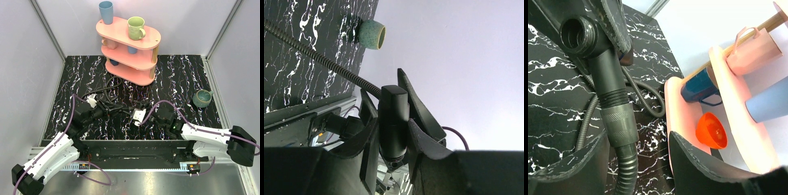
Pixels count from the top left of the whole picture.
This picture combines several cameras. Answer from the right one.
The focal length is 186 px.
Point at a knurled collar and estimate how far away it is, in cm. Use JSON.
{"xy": [620, 124], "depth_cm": 11.5}
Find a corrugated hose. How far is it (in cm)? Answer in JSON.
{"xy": [624, 183], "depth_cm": 11.4}
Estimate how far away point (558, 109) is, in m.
0.33
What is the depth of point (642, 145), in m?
0.43
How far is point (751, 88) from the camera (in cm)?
57.7
